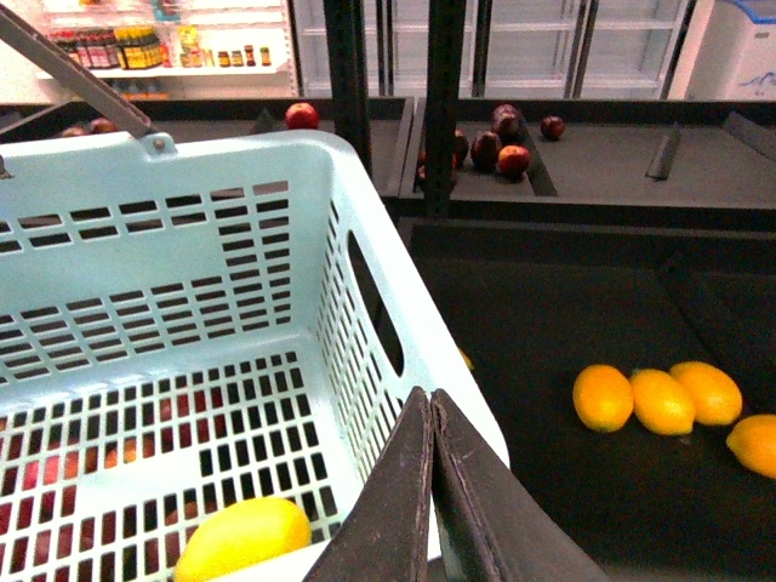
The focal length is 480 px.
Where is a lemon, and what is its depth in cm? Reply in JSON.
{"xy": [244, 536], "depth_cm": 27.7}
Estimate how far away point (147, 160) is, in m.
0.300
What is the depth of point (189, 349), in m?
0.404
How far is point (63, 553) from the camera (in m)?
0.317
